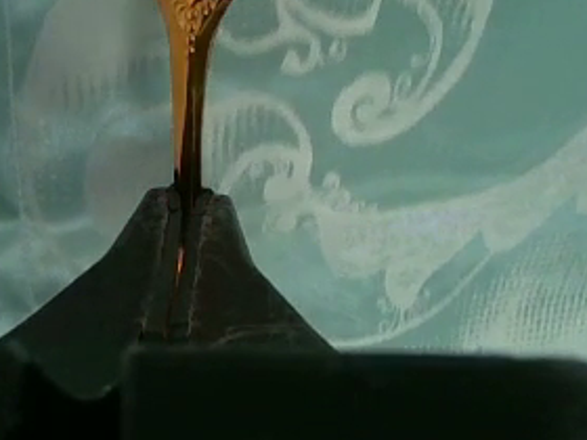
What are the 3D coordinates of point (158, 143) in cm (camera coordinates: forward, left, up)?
(16.1, 2.7, 1.5)

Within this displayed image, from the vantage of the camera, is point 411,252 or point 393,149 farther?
point 411,252

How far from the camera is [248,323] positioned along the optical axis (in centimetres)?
8.8

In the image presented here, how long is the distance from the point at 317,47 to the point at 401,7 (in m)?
0.017

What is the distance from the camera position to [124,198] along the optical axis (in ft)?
0.556

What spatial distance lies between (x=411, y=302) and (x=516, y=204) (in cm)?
3.9

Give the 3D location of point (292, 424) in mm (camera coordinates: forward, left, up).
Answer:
(34, 0, -8)

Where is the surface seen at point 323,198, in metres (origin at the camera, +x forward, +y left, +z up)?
(0.185, -0.007, 0.005)

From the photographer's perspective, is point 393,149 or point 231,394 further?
point 393,149

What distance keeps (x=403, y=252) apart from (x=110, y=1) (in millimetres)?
102

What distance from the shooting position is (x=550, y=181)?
0.664ft

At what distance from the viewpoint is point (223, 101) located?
0.157 m

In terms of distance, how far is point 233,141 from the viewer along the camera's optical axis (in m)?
0.166

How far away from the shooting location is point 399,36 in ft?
0.517

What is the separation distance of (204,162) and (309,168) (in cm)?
2.3

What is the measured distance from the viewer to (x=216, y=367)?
0.035m

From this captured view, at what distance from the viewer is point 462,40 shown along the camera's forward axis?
0.534 feet

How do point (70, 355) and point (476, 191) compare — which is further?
point (476, 191)

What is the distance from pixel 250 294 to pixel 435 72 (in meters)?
0.087

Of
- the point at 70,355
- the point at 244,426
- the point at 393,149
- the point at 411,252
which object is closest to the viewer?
the point at 244,426

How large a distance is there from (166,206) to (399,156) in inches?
2.65

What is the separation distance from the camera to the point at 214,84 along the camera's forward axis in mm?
154

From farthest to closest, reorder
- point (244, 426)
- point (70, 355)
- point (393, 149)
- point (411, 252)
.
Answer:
1. point (411, 252)
2. point (393, 149)
3. point (70, 355)
4. point (244, 426)
